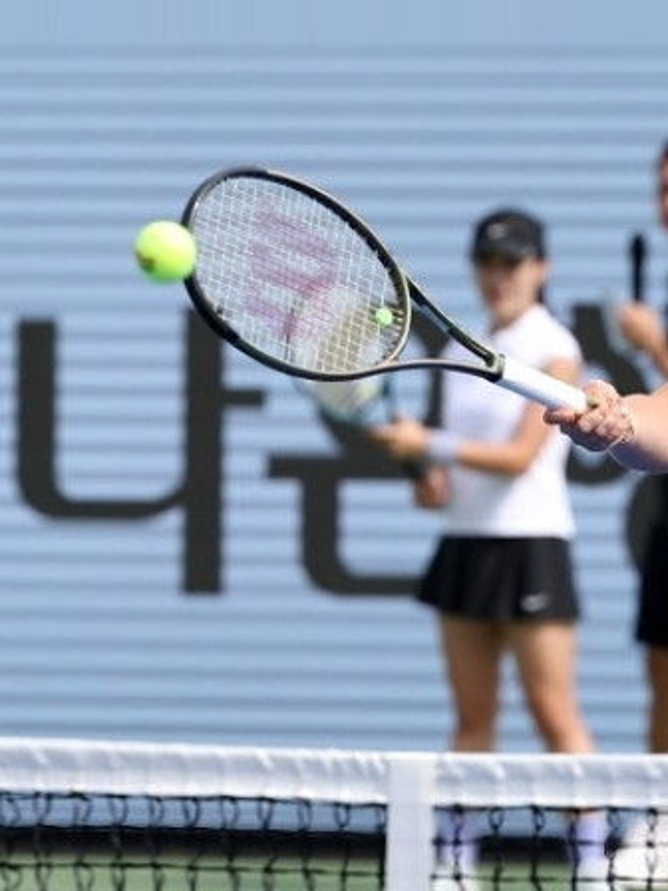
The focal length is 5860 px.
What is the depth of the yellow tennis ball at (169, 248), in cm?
749.2
